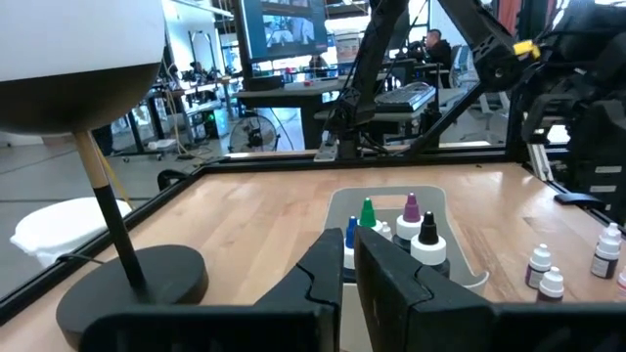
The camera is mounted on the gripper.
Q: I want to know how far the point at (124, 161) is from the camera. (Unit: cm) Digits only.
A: 418.9
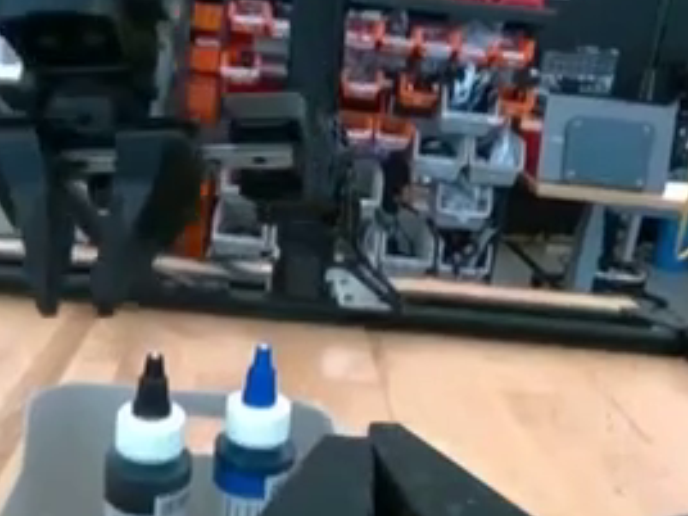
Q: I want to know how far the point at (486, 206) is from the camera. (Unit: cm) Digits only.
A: 232.3
